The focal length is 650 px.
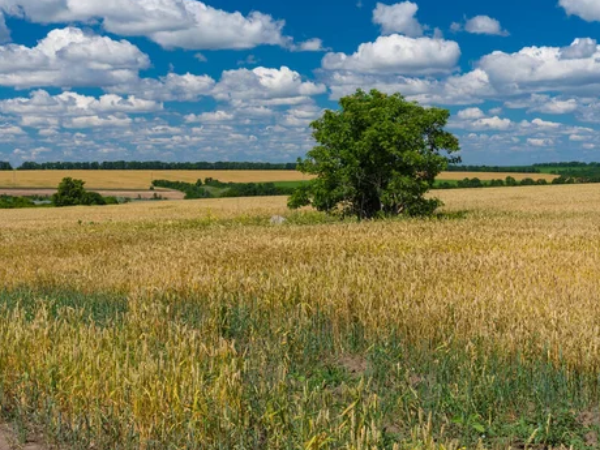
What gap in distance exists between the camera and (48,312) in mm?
9497

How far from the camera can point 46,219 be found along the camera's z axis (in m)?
46.6

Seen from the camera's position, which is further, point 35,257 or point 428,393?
point 35,257

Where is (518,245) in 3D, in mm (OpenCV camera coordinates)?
(5623, 537, 16971)

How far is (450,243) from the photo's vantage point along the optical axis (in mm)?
18299

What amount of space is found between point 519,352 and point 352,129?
79.5 ft

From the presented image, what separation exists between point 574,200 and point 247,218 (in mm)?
30438

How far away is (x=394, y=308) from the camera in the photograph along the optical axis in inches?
355

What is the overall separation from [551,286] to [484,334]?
392 centimetres

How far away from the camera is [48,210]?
66.0 m

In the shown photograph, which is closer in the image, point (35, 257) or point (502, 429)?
point (502, 429)

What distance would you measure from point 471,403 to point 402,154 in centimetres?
2355

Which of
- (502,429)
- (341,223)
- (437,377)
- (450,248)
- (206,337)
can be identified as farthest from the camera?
(341,223)

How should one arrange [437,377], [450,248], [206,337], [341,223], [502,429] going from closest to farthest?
[502,429]
[437,377]
[206,337]
[450,248]
[341,223]

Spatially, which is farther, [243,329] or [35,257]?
[35,257]

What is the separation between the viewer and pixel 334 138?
30.5 meters

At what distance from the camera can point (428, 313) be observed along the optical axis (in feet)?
28.6

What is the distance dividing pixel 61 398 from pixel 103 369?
52 centimetres

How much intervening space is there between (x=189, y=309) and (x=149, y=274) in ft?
10.9

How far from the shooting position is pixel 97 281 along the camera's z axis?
1307cm

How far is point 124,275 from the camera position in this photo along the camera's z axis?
13.3 meters

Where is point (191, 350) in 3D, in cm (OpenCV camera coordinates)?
(-121, 139, 725)

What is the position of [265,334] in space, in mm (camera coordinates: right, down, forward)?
(-471, 1491, 8895)
